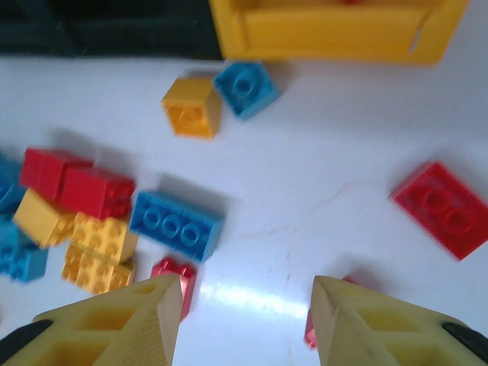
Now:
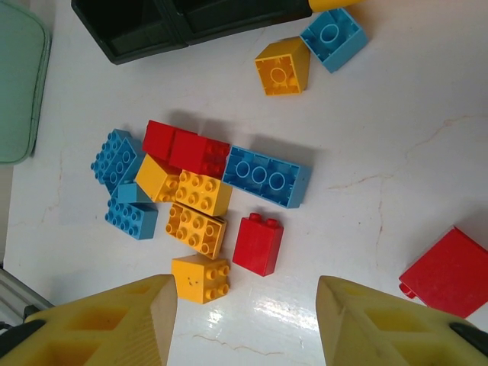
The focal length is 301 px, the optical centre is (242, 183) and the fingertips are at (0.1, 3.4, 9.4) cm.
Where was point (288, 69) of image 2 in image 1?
[200, 115]
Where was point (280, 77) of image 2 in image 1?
[190, 120]
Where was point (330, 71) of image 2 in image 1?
[242, 118]
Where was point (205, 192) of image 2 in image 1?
[109, 238]
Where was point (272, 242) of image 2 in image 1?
[186, 290]
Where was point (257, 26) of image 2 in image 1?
[162, 58]
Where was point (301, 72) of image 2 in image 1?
[213, 118]
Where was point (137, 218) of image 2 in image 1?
[21, 260]
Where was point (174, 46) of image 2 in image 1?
[56, 57]
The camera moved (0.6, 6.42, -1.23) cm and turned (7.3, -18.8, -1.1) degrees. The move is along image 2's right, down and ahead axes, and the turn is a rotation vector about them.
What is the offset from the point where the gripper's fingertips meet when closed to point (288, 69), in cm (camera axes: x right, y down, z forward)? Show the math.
In image 1: (200, 115)
Lens distortion: small
With the camera's turn undone = (200, 115) rotated by (-7.3, 18.8, 1.1) degrees = (301, 154)
Shift in y = 154 − 69 = 85 px
Pixels from centre = 154 − 183 = -29 px
Depth = (focal length × move down − pixels from centre × move ahead) / shift = (301 × 6.42 − (-29) × (-1.23)) / 85 = (1932.42 − 35.67) / 85 = 1896.75 / 85 = 22.3 cm
Right of the camera = (x − centre x) × depth / focal length = (288 − 242) × 22.3 / 301 = 3.4 cm
Down from the camera = (y − centre y) × depth / focal length = (69 − 183) × 22.3 / 301 = -8.4 cm
Offset = (right, down, depth) − fingertips = (3.4, -8.4, 22.3) − (0.1, 3.4, 9.4) = (3.3, -11.8, 12.9) cm
Between the fingers? no
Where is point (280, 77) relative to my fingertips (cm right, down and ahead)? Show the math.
In image 1: (190, 120)
Lens distortion: small
With the camera's turn undone = (190, 120) rotated by (-7.3, 18.8, 1.1) degrees = (291, 160)
Shift in y = 160 − 77 = 83 px
Pixels from centre = 160 − 183 = -23 px
Depth = (focal length × move down − pixels from centre × move ahead) / shift = (301 × 6.42 − (-23) × (-1.23)) / 83 = (1932.42 − 28.29) / 83 = 1904.13 / 83 = 22.9 cm
Right of the camera = (x − centre x) × depth / focal length = (280 − 242) × 22.9 / 301 = 2.9 cm
Down from the camera = (y − centre y) × depth / focal length = (77 − 183) × 22.9 / 301 = -8.1 cm
Offset = (right, down, depth) − fingertips = (2.9, -8.1, 22.9) − (0.1, 3.4, 9.4) = (2.8, -11.5, 13.5) cm
Between the fingers? no
